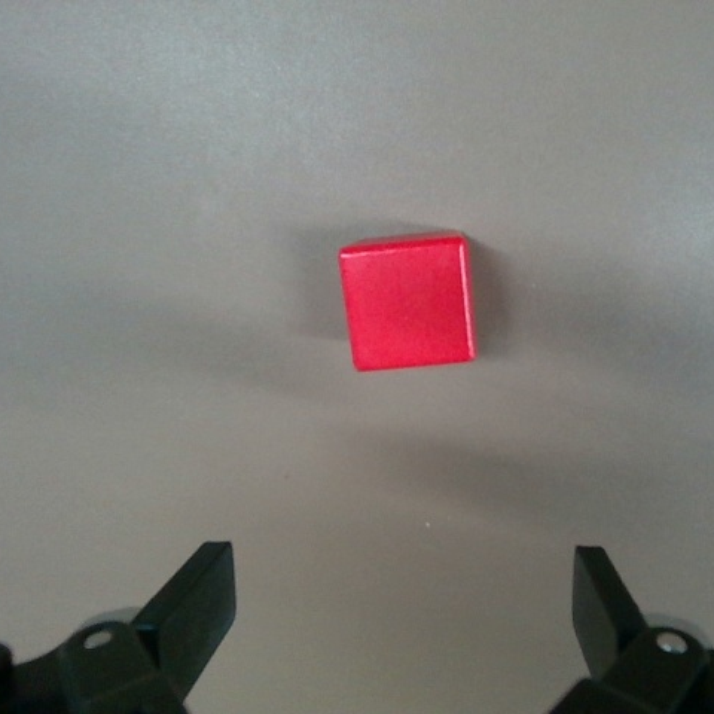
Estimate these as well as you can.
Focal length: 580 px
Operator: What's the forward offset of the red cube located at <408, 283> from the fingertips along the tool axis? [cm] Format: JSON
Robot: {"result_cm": 6.6}
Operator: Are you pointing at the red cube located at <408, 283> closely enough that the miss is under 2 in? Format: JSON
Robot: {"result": false}
